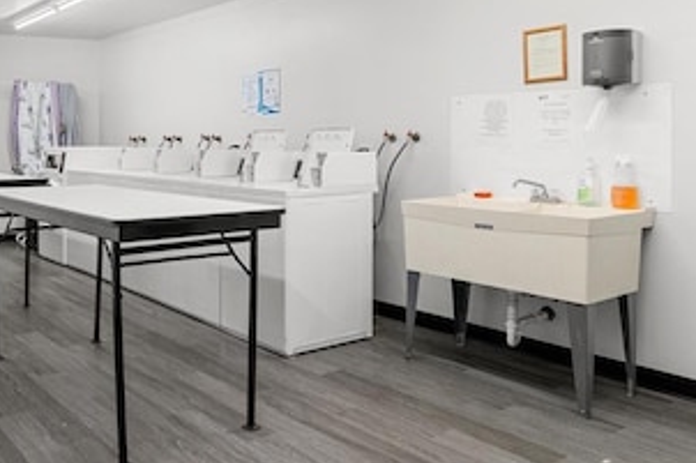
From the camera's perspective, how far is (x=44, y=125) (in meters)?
7.56

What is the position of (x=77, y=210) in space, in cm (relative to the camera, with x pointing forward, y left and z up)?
(250, 103, 8)

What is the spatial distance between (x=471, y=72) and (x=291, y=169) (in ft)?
4.12

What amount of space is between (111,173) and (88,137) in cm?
342

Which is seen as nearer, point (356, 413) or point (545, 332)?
point (356, 413)

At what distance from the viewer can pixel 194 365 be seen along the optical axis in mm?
3637

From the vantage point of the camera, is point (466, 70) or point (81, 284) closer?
point (466, 70)

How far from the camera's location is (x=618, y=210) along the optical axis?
11.5ft

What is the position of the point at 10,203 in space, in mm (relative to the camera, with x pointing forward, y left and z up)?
(3012, 1561, 121)

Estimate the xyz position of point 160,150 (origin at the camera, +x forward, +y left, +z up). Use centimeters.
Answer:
(536, 151, 64)

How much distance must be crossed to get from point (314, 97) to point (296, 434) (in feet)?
9.57

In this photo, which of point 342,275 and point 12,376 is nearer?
point 12,376

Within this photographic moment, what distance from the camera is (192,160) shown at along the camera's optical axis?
5530mm

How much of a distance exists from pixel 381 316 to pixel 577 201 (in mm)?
1587

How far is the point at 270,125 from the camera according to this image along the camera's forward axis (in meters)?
5.56

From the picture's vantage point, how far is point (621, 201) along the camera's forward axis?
3613 millimetres

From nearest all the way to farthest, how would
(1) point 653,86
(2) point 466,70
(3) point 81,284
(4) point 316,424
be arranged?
1. (4) point 316,424
2. (1) point 653,86
3. (2) point 466,70
4. (3) point 81,284

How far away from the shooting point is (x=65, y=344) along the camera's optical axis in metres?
3.90

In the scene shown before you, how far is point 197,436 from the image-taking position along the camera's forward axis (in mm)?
2809

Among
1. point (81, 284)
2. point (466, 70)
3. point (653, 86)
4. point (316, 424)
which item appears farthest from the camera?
point (81, 284)

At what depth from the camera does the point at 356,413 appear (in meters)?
3.15

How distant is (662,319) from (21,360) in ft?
10.5

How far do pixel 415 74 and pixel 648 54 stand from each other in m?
1.39
